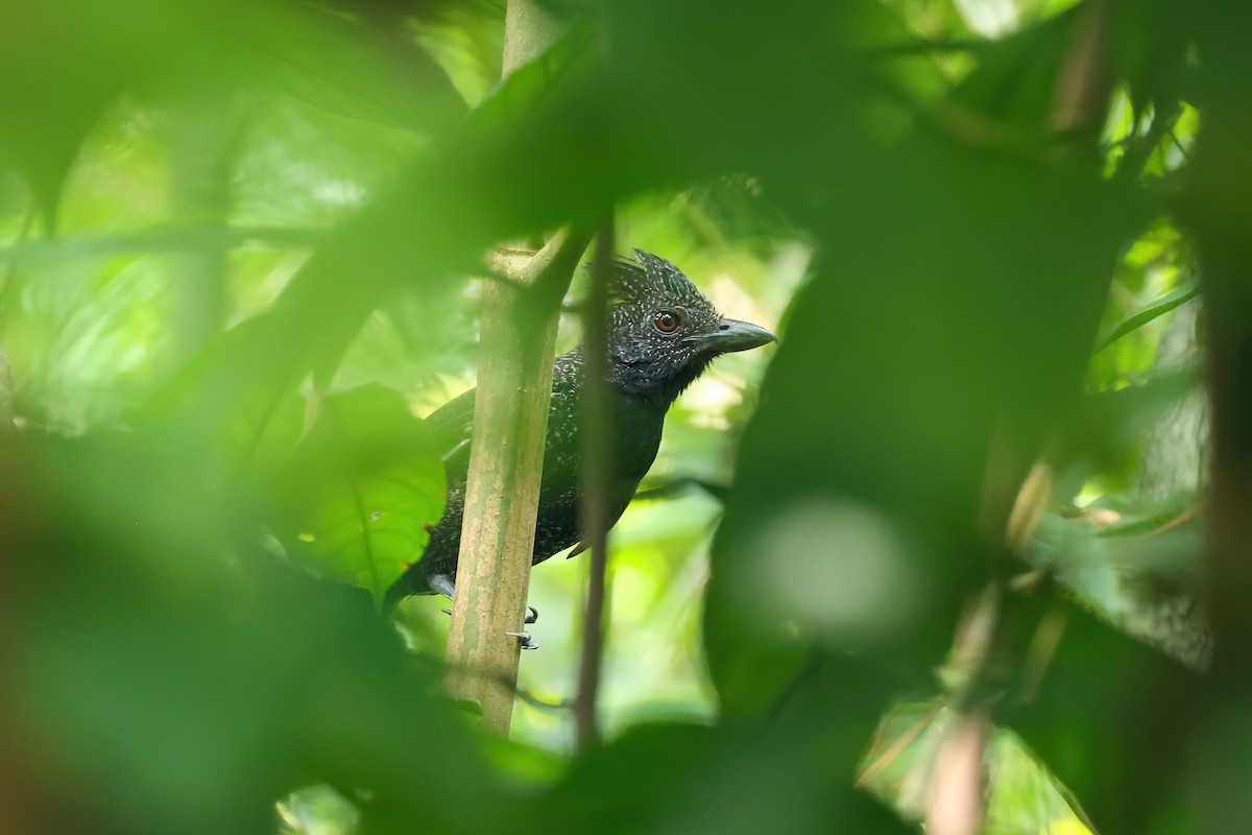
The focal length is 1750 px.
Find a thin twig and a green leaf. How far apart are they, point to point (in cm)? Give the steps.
Thin twig: at (596, 477), depth ≈ 47.7 cm
Green leaf: at (362, 488), depth ≈ 46.4 cm
Offset in the image plane ≈ 6.2 cm
Depth offset = 47.7 − 46.4 = 1.3 cm
Total distance = √(offset in the image plane² + depth offset²) = √(6.2² + 1.3²) = 6.3 cm
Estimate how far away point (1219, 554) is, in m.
0.42
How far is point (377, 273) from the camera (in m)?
0.41
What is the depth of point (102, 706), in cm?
39.8
